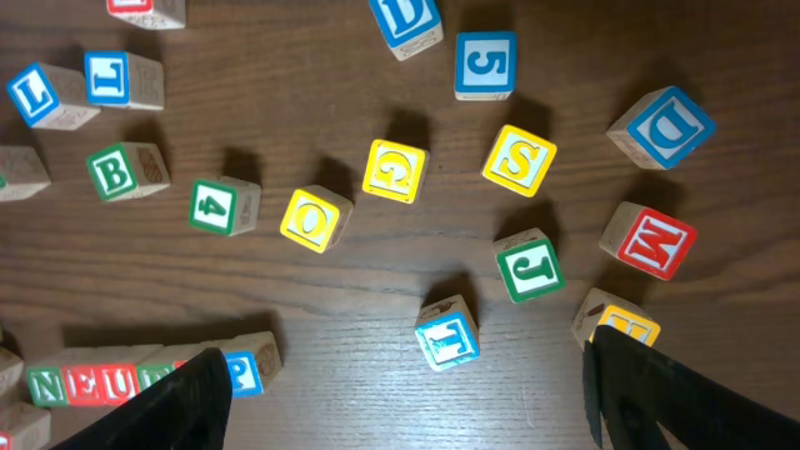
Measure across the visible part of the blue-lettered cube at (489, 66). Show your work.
Physical span ≈ 3.0 cm
Edge pixels: (456, 66), (515, 66)
Apparent span = 515 - 456 = 59 px
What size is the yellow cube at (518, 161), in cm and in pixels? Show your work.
Physical span ≈ 3.0 cm
Edge pixels: (507, 188), (531, 134)
Apparent span = √((531 - 507)² + (188 - 134)²) = 59 px
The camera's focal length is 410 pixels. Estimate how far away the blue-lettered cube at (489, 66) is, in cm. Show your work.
Distance from the camera = focal length × physical span / apparent span = 410 × 3.0 / 59 = 20.8 cm
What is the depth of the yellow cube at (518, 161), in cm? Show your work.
Distance from the camera = focal length × physical span / apparent span = 410 × 3.0 / 59 = 20.8 cm
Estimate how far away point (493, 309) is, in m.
0.26
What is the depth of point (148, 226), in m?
0.29
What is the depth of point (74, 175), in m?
0.29
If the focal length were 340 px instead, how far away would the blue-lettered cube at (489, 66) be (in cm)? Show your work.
Distance from the camera = focal length × physical span / apparent span = 340 × 3.0 / 59 = 17.3 cm
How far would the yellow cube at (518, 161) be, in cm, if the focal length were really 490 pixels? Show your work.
Distance from the camera = focal length × physical span / apparent span = 490 × 3.0 / 59 = 24.9 cm
